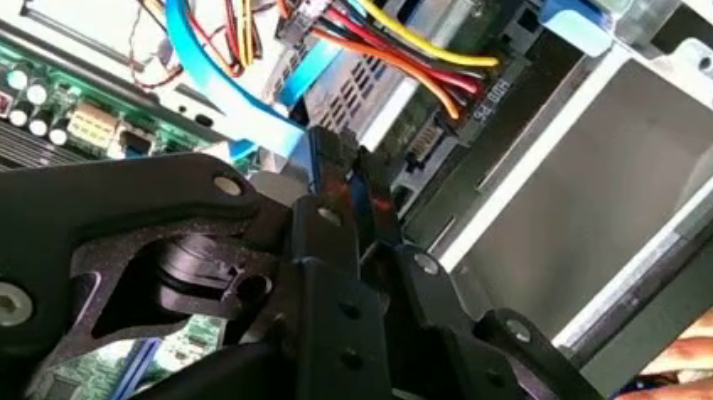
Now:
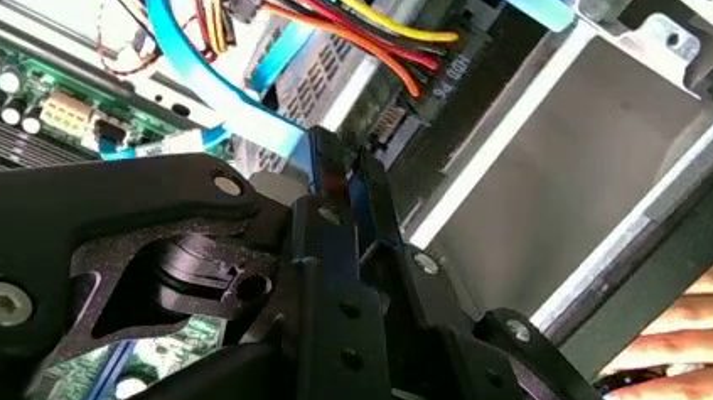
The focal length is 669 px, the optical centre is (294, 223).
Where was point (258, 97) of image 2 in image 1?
[286, 110]
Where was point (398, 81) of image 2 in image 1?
[436, 102]
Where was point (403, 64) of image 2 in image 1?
[443, 87]
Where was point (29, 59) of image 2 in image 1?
[56, 72]
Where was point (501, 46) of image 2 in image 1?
[538, 70]
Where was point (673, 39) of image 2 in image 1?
[705, 63]
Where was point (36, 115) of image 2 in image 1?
[63, 127]
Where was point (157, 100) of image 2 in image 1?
[181, 111]
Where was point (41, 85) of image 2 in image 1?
[67, 97]
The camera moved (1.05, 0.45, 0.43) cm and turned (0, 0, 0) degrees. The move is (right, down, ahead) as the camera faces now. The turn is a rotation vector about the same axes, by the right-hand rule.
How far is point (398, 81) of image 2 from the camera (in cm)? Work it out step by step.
Same point in image 1: (436, 102)
Lens distortion: small
Corrected for the turn = (436, 102) rotated by (0, 0, 0) degrees = (436, 102)
Shift in x = 436 - 398 = 38 px
Pixels from centre = 436 - 294 = 142 px
Depth = (focal length · move right - pixels from centre · move ahead) / shift = (669 · 1.05 - 142 · 0.43) / 38 = (702.45 - 61.06) / 38 = 641.39 / 38 = 16.9 cm
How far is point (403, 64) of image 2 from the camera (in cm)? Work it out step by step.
Same point in image 1: (443, 87)
Lens distortion: small
Corrected for the turn = (443, 87) rotated by (0, 0, 0) degrees = (443, 87)
Shift in x = 443 - 403 = 40 px
Pixels from centre = 443 - 294 = 149 px
Depth = (focal length · move right - pixels from centre · move ahead) / shift = (669 · 1.05 - 149 · 0.43) / 40 = (702.45 - 64.07) / 40 = 638.38 / 40 = 16.0 cm
